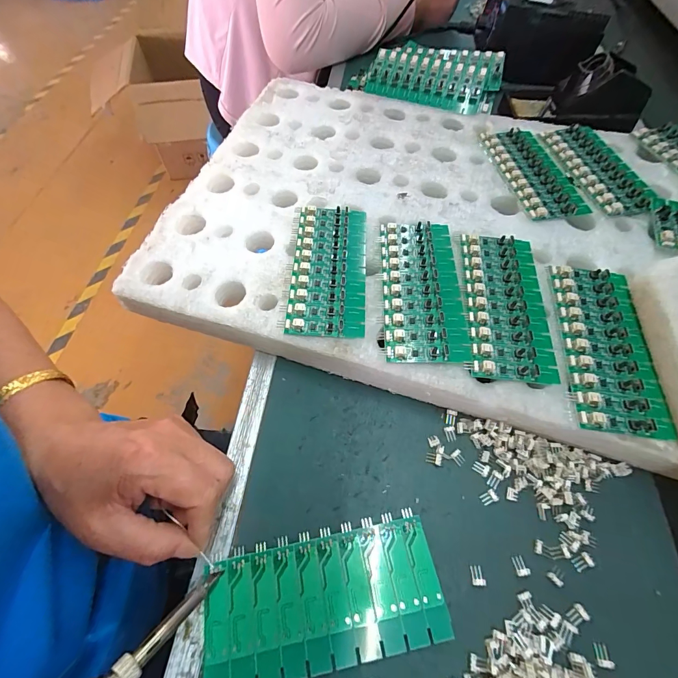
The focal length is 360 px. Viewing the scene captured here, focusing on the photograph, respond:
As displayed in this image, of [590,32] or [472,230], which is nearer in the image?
[472,230]

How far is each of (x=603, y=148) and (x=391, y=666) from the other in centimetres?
50.8

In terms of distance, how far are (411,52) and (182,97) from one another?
1156 millimetres

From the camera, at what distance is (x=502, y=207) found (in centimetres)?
35.6

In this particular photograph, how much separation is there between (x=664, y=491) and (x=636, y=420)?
0.064 metres

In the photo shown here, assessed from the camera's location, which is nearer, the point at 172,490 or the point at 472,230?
the point at 172,490

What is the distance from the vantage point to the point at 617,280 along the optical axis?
305 mm

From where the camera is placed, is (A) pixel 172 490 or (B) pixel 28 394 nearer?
(A) pixel 172 490

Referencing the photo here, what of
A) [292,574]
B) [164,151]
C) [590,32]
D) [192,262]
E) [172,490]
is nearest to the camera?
[172,490]

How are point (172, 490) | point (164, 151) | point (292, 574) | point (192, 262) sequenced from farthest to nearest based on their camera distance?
point (164, 151)
point (192, 262)
point (292, 574)
point (172, 490)

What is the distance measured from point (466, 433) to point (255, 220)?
10.46 inches

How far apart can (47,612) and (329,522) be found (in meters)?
0.172

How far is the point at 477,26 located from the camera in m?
0.531

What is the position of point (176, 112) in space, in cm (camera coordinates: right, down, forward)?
(-59.6, -83.2, 127.5)

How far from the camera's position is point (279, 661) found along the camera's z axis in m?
0.208

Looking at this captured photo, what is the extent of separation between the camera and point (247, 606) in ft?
0.723

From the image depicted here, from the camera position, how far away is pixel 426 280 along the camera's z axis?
0.981ft

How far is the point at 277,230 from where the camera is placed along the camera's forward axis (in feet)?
1.106

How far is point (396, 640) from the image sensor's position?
0.213 metres

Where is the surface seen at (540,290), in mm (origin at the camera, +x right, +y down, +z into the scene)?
(169, -42, 306)

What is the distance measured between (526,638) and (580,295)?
0.240m

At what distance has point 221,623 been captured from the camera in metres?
0.216

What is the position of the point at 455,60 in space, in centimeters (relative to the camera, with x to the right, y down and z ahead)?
(14.7, -35.4, 44.5)
